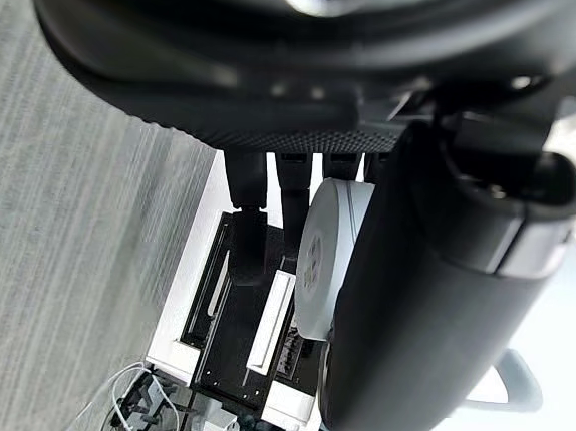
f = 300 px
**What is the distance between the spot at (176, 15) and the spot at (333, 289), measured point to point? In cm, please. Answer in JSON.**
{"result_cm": 7.1}

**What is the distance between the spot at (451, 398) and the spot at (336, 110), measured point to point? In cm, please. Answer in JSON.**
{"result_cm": 6.0}

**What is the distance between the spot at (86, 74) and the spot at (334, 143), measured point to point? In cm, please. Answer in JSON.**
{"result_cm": 5.3}

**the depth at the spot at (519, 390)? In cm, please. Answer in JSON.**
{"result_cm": 9.9}

